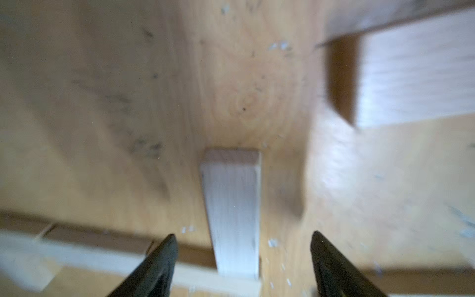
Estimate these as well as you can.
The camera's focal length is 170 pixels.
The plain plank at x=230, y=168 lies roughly 46 mm from the fingertips.
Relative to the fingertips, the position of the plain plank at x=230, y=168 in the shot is higher.
